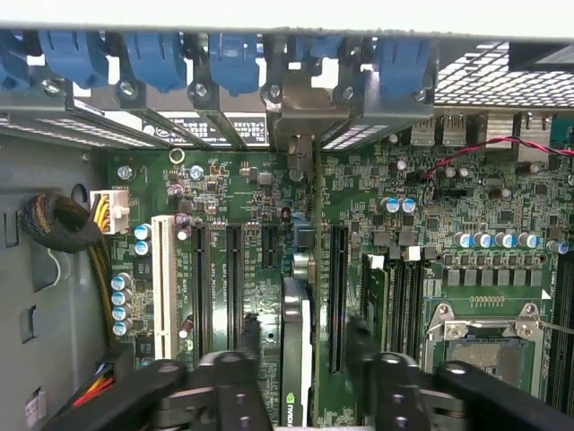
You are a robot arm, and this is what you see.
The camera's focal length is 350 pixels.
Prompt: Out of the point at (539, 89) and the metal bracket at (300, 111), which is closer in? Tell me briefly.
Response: Closer: the metal bracket at (300, 111)

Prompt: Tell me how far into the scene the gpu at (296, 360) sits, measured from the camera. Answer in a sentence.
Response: I'd say 145 mm.

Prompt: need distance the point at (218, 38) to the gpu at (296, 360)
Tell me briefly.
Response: roughly 120 mm

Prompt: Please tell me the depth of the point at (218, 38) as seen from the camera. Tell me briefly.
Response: Approximately 83 mm.

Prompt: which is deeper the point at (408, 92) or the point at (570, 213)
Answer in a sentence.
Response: The point at (570, 213) is more distant.

